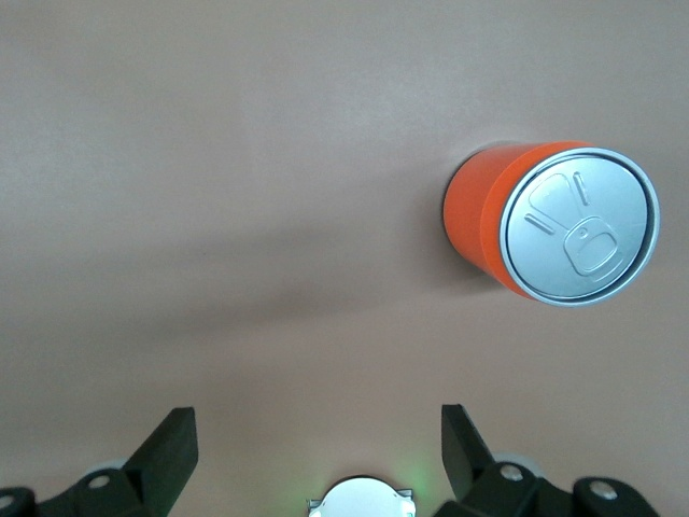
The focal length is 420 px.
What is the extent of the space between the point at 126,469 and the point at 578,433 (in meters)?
0.787

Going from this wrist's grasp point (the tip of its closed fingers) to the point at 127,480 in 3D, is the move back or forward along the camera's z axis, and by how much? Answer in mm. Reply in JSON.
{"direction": "back", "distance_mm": 56}

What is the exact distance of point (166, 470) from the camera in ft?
0.414

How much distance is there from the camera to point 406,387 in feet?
2.236

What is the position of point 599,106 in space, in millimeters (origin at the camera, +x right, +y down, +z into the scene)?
(356, -218, 583)

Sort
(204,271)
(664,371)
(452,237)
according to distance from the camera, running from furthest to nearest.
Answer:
1. (664,371)
2. (204,271)
3. (452,237)

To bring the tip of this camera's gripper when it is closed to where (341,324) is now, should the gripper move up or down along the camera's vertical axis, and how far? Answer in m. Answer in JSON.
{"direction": "down", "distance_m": 0.041}

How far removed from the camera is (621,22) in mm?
558

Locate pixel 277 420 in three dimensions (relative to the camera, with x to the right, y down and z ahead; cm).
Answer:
(-11.7, 26.7, 69.2)

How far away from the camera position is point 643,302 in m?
0.654

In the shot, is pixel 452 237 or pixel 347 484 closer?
pixel 452 237

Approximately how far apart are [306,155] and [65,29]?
0.354 m

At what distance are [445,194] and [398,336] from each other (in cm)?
23.1

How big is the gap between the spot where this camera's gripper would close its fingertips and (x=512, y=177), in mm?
353

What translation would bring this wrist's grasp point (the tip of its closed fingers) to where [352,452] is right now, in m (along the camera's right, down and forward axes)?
(0.020, 0.270, 0.546)

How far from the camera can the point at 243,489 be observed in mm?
723

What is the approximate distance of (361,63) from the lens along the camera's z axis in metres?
0.565

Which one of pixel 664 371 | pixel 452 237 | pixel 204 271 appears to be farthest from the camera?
pixel 664 371

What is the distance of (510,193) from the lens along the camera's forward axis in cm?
42.0

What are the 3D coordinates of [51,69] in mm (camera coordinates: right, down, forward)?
(-399, -257, 557)

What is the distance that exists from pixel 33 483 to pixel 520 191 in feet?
2.937

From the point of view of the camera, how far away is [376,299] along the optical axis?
64.5 cm

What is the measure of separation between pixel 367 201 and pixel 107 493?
1.760 ft

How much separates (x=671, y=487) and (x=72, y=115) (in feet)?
3.745

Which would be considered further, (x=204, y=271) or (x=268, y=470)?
(x=268, y=470)

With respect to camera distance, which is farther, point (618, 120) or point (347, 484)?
point (347, 484)

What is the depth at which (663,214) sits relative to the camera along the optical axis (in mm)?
622
